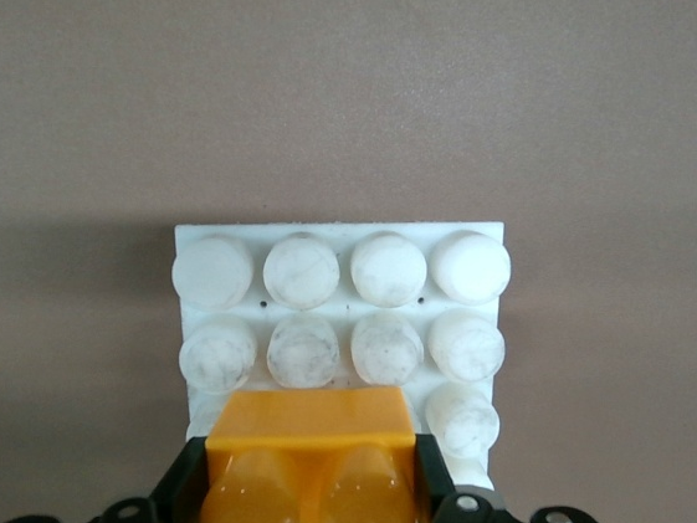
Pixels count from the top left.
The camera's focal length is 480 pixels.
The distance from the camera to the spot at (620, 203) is 19.9 cm.
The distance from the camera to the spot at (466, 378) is 17.8 cm.
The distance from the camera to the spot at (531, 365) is 21.0 cm.
